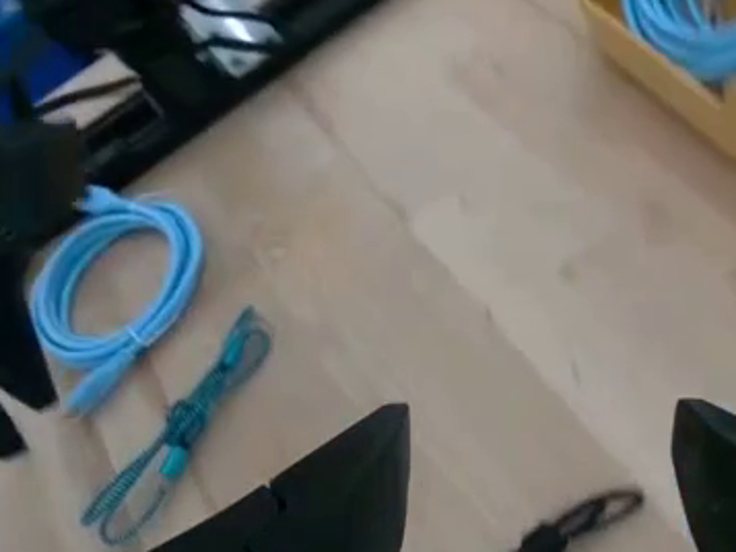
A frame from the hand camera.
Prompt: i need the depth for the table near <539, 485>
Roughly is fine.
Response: ~0.32 metres

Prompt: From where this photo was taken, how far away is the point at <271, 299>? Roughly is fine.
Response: ~0.45 metres

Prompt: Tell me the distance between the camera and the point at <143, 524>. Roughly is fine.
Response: ~0.40 metres

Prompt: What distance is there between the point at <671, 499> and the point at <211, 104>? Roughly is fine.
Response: ~0.45 metres

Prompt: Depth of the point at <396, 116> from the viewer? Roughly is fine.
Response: ~0.50 metres

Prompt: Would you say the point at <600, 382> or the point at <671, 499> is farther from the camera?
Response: the point at <600, 382>

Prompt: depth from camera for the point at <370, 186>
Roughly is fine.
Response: ~0.47 metres

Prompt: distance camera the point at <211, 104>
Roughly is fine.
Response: ~0.57 metres

